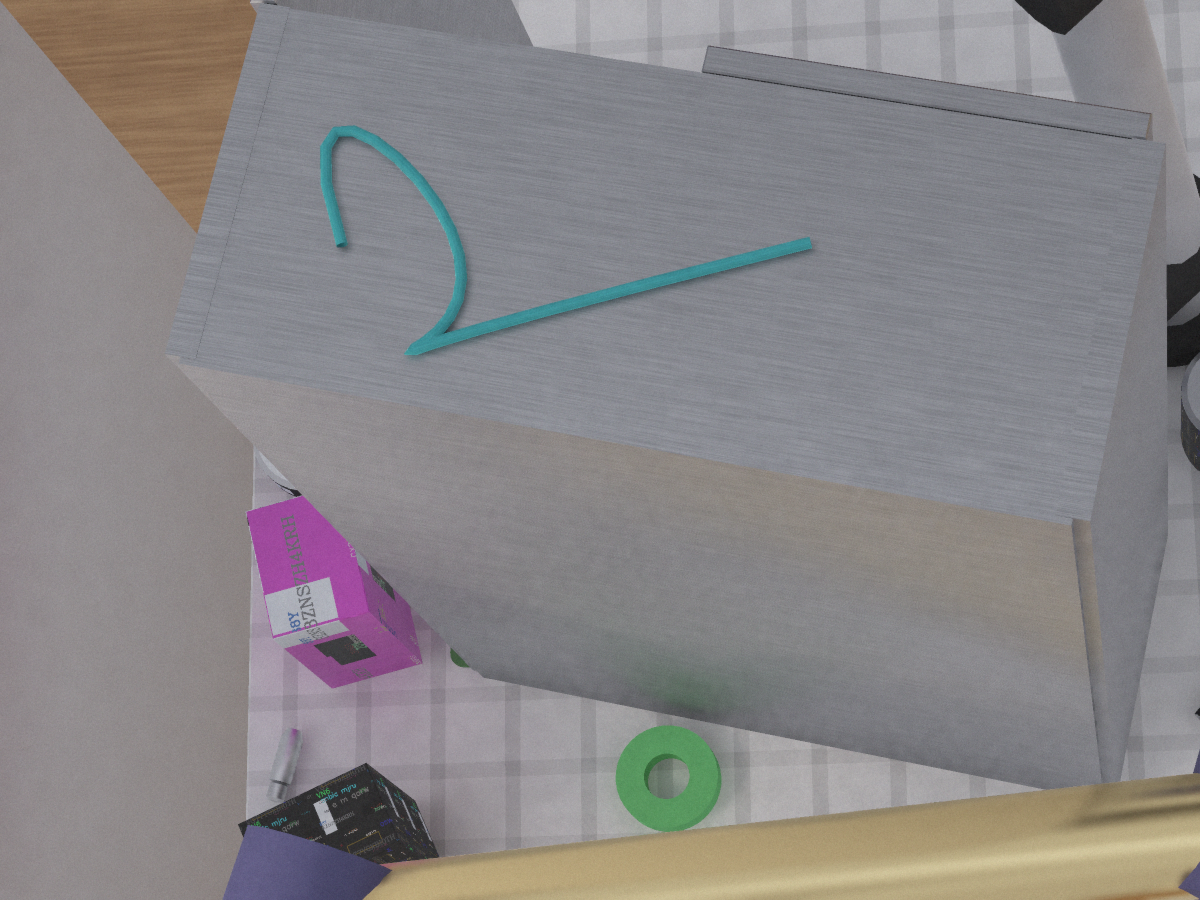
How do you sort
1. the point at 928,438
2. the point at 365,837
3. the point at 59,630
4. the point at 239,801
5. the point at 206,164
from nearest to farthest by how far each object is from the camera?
the point at 928,438 < the point at 365,837 < the point at 59,630 < the point at 239,801 < the point at 206,164

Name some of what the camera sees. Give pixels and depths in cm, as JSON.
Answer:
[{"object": "plug", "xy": [284, 764], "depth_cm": 234.0}]

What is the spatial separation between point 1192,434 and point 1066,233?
0.688m

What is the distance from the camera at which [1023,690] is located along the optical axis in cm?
194.1

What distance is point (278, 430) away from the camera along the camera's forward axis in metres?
1.725

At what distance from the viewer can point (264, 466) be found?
93.89 inches

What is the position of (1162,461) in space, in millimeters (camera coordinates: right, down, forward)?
(351, 7, 2055)

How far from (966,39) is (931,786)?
0.555 m

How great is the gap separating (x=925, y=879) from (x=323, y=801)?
0.467 metres

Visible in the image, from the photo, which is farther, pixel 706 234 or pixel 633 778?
pixel 633 778

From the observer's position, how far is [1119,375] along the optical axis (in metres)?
1.550

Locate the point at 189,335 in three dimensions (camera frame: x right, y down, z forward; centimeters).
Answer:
(-20.3, -5.7, 163.3)

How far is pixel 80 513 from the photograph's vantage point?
2641 millimetres

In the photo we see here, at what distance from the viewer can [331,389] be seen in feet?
5.292

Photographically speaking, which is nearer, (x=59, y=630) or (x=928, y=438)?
(x=928, y=438)

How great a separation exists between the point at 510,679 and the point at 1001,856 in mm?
522

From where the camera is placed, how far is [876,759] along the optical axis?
228.7cm

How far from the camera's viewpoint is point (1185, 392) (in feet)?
7.248
